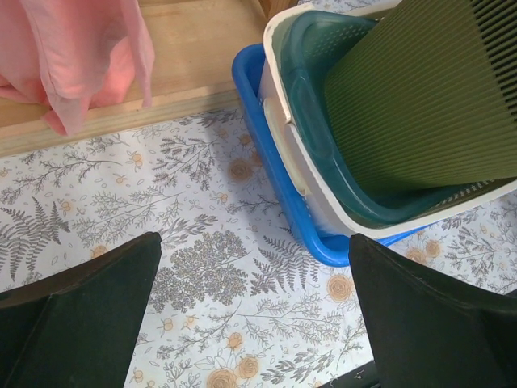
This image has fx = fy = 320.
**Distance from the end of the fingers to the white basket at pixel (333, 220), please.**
18.3 centimetres

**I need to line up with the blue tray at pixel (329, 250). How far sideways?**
right 8.4 centimetres

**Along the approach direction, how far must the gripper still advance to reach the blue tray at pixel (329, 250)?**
10.6 centimetres

